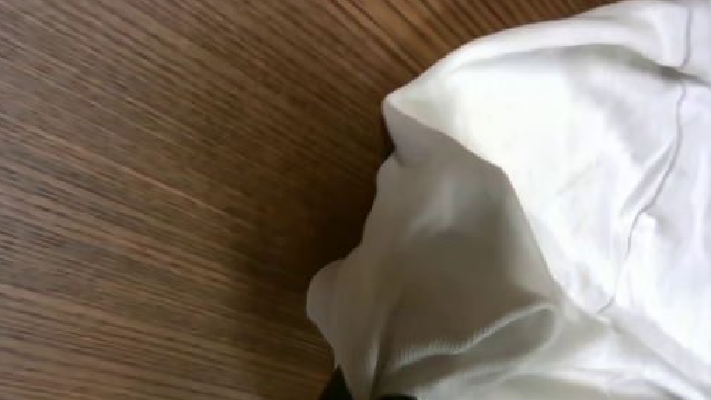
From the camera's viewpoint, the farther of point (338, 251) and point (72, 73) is point (338, 251).
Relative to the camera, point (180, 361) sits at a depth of 123 millimeters.
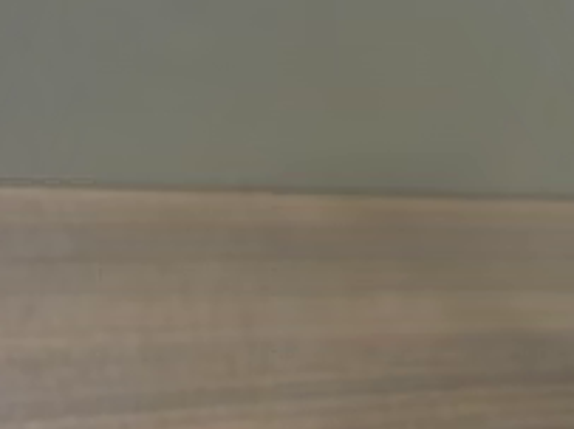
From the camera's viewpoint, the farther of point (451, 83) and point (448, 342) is point (451, 83).
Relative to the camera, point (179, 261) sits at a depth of 535 millimeters.
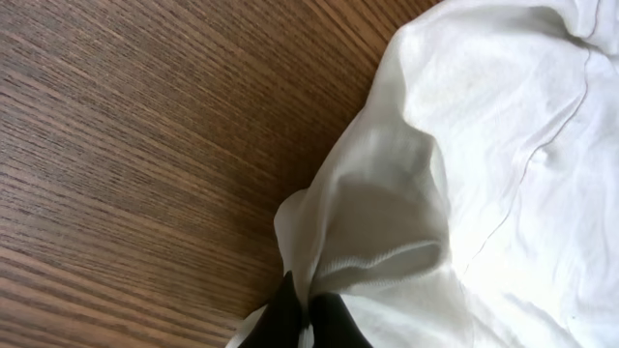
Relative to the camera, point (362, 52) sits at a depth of 114 millimeters.
